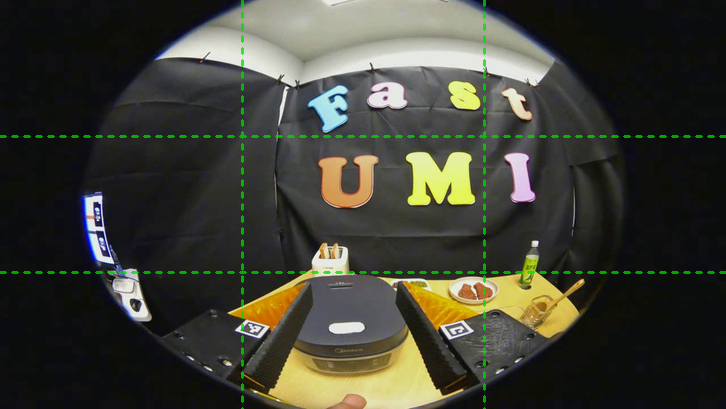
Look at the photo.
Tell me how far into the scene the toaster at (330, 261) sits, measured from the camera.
56.2 cm

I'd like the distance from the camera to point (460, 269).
77.8 cm

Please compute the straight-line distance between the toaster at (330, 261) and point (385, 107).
91.9 cm

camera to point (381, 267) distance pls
85.9 cm

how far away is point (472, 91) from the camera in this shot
71.3 cm

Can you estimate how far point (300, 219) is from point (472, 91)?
133.8 cm

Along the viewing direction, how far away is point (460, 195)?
78.9 cm

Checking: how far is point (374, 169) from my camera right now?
88.7 cm

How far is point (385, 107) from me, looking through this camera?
86.7 cm

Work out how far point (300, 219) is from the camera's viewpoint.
93.4 cm

